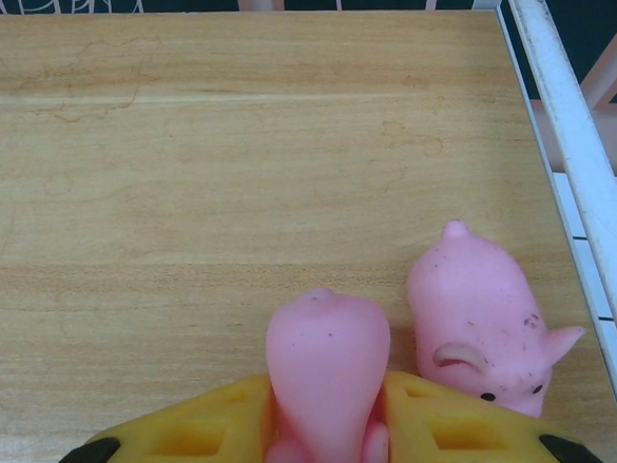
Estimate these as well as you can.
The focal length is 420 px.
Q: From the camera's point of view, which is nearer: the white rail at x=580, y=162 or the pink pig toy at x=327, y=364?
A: the pink pig toy
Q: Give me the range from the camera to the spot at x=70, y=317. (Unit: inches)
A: 4.8 in
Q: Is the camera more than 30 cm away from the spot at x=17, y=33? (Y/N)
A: N
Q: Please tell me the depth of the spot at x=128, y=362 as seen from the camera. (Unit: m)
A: 0.115 m
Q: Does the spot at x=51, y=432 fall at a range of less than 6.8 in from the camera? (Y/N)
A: Y
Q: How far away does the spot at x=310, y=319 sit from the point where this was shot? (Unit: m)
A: 0.083 m
